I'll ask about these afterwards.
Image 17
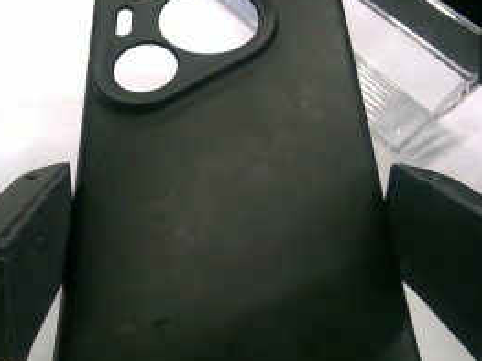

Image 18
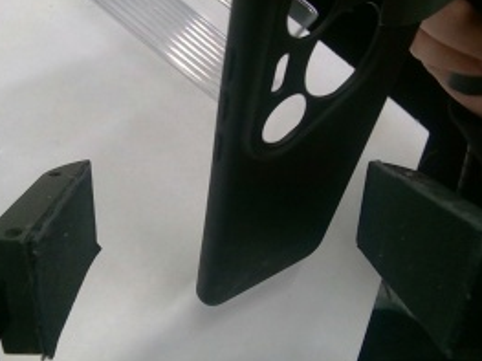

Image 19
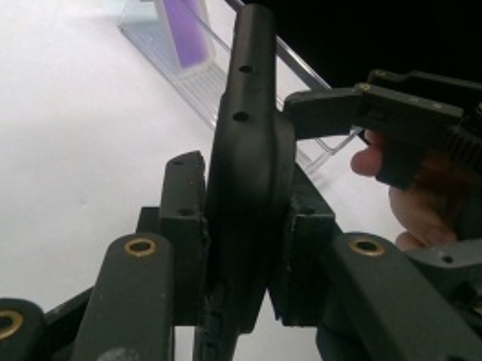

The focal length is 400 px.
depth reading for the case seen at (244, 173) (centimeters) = 7.9
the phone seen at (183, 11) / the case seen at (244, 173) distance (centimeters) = 36.4
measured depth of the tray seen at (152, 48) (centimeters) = 41.5
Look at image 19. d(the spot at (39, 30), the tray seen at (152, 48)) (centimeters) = 11.8
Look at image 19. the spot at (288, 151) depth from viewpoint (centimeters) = 8.7
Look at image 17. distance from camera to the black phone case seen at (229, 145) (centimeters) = 9.9
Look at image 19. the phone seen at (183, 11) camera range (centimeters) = 39.6
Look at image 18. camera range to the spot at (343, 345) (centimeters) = 26.3
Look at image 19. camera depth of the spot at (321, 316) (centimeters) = 8.3
